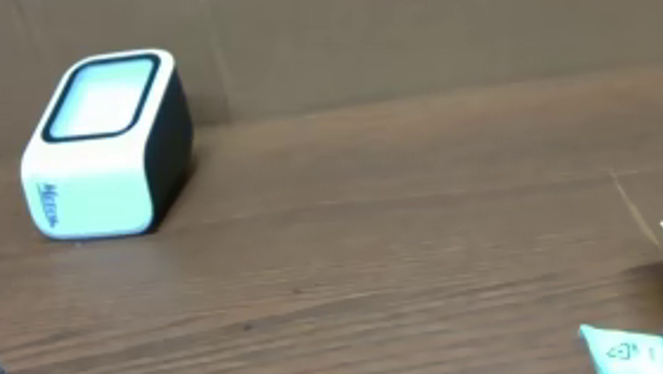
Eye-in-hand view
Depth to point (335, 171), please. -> That's 54.6 cm.
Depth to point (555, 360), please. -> That's 34.3 cm.
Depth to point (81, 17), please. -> That's 63.2 cm.
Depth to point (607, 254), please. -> That's 40.0 cm.
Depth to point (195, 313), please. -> That's 43.4 cm.
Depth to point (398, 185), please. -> That's 51.0 cm.
